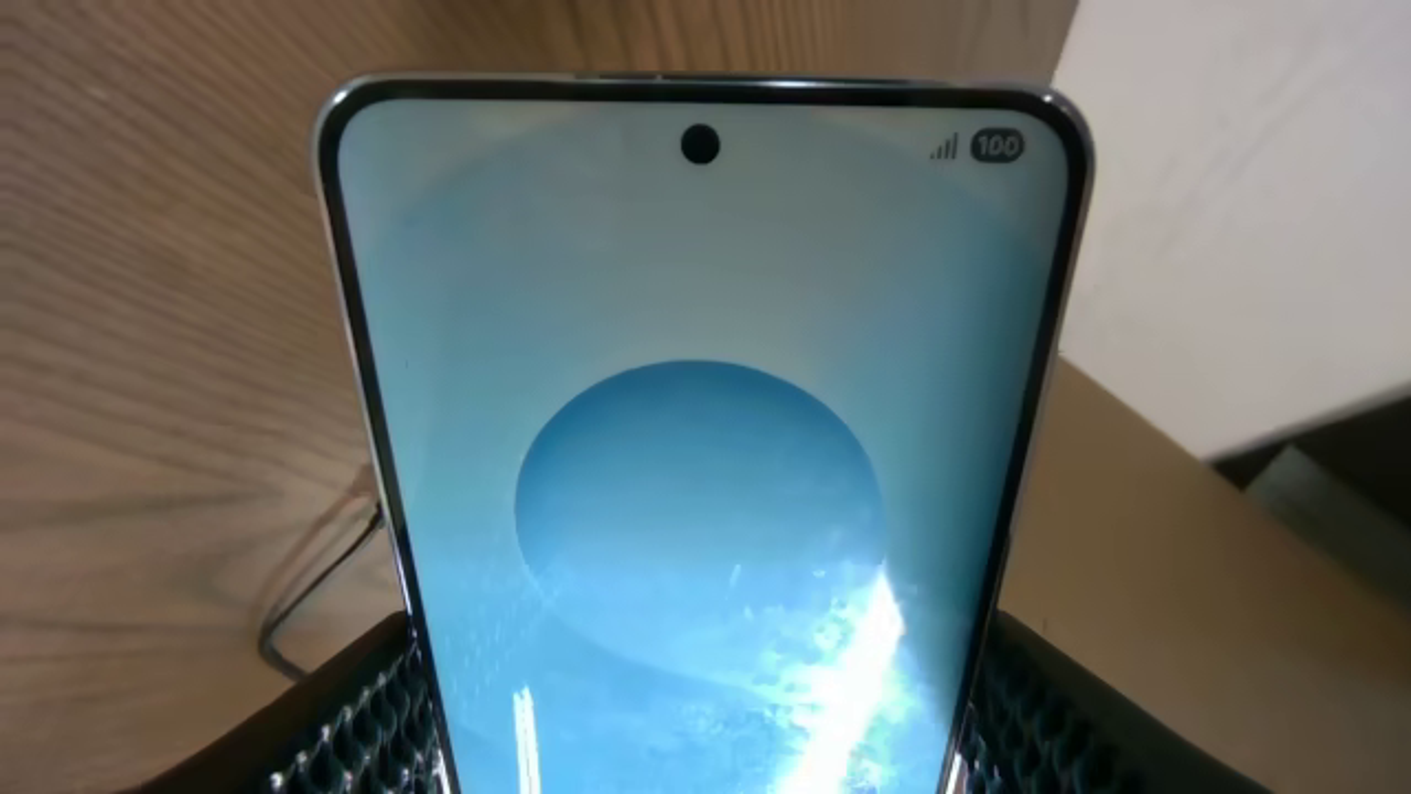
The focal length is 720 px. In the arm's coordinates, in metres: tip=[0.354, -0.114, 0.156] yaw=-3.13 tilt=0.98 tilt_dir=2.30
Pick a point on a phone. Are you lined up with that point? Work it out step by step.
Phone: at (702, 283)
Going straight down, the gripper lands at: (704, 650)
Gap right in the picture ≈ 0.020 m
Gap up in the picture ≈ 0.041 m
Picture right, in the arm's axes = (cos(yaw), sin(yaw)) = (cos(-3.13), sin(-3.13)) = (-1.000, -0.012)
Picture up, in the arm's axes = (-sin(yaw), cos(yaw)) = (0.012, -1.000)
Move = gap right × picture right + gap up × picture up = 0.020 × (-1.000, -0.012) + 0.041 × (0.012, -1.000) = (-0.020, -0.041) m
Goal = tip + move = (0.354, -0.114) + (-0.020, -0.041) = (0.334, -0.155) m
Length of the move = √((-0.020)² + (-0.041)²) = 0.046 m
Lined up (within 0.02 m)? 0.046 ≥ 0.02, so no
